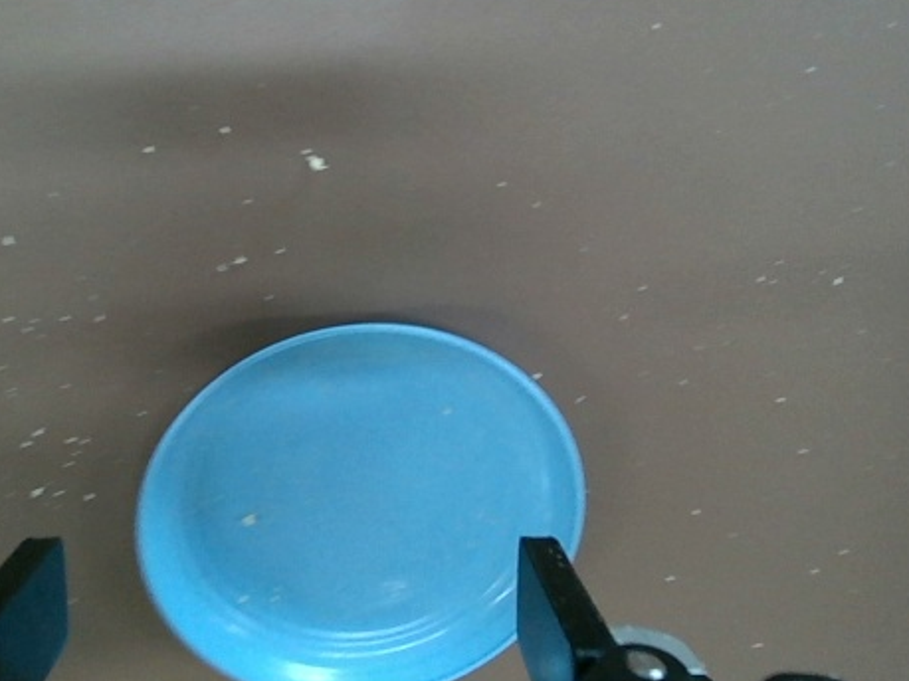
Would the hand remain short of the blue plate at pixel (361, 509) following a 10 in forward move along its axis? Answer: no
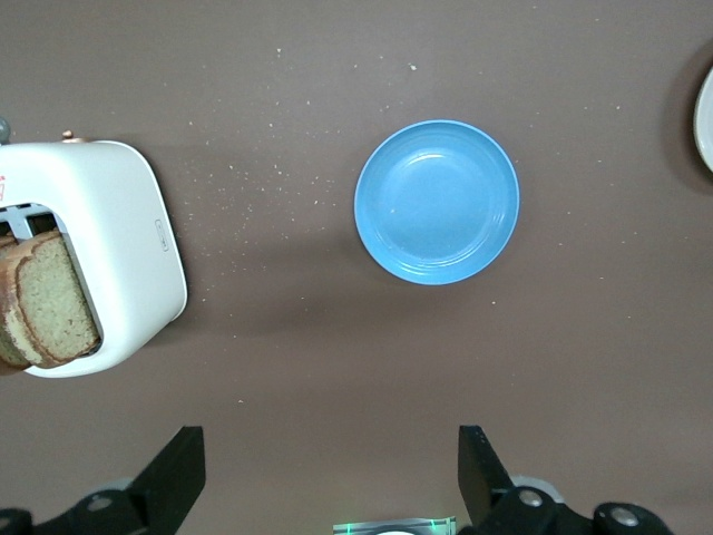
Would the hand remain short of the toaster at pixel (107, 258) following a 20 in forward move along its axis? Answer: no
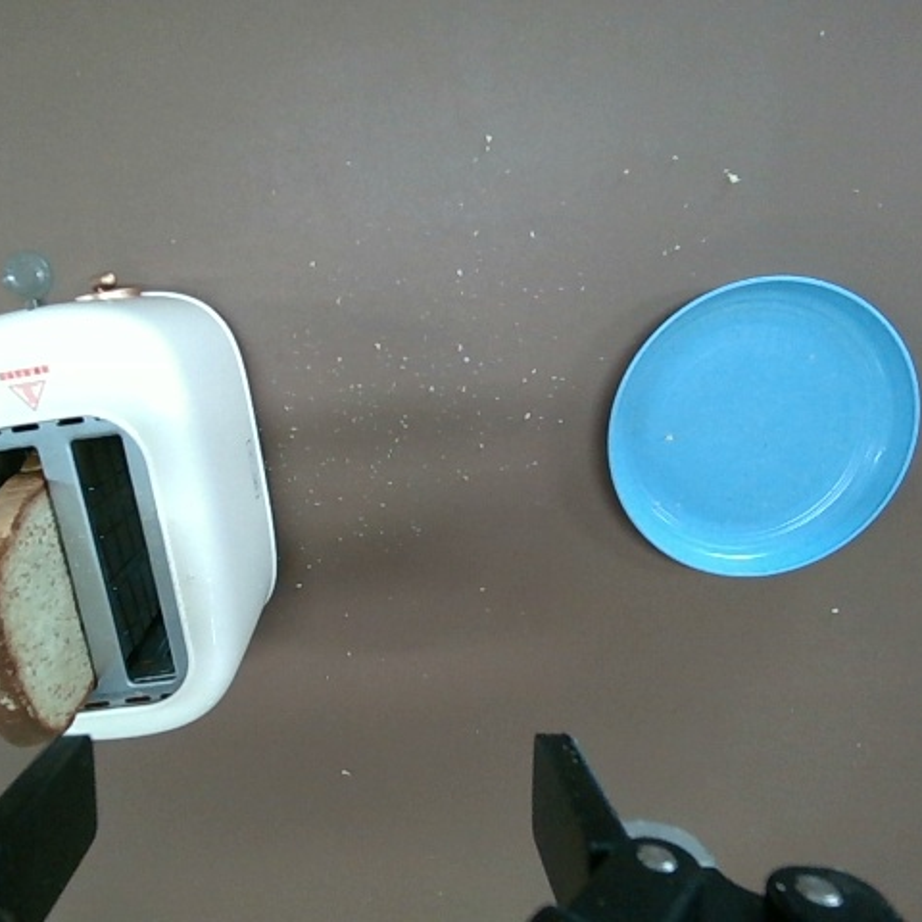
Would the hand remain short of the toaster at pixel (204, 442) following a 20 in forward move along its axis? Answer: no
